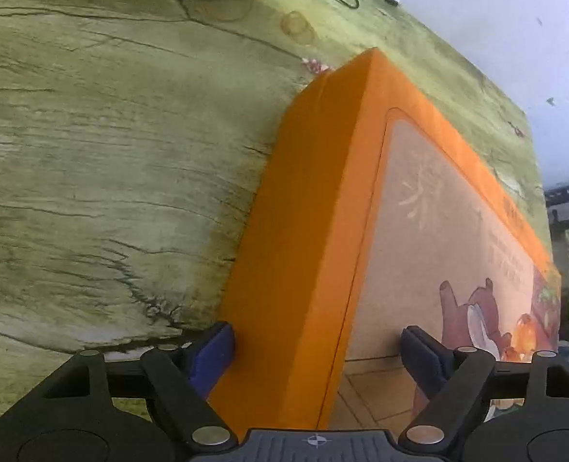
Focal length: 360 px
[INFO] camera range to the spot at (x=31, y=159) (cm): 16.3
[INFO] camera range to the spot at (x=348, y=12) (cm): 33.6
[INFO] camera range to the spot at (x=513, y=218) (cm): 23.1
[INFO] camera range to the spot at (x=369, y=8) (cm): 36.0
[INFO] camera range to the spot at (x=306, y=49) (cm): 28.7
[INFO] camera range to the spot at (x=318, y=59) (cm): 29.2
